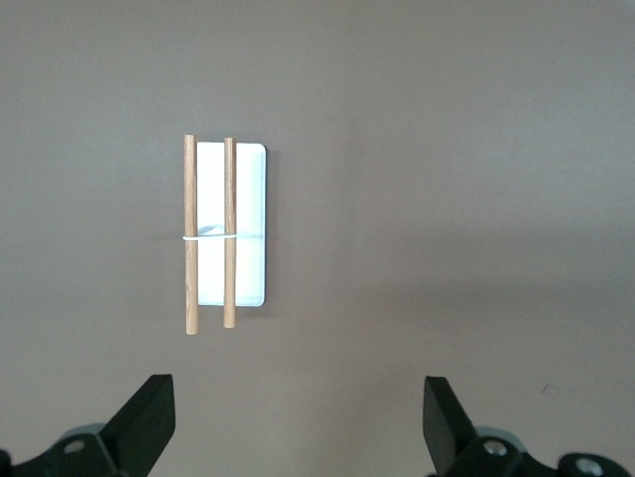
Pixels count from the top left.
[request] Estimate the real-world distance between the spot at (130,38) and the spot at (31,172).
[reply] approx 248mm
[request] Estimate the real-world distance between the spot at (15,60) and the spot at (175,340).
[reply] approx 470mm
[request] Estimate the real-world distance between the spot at (250,228) and the spot at (189,361).
[reply] approx 233mm
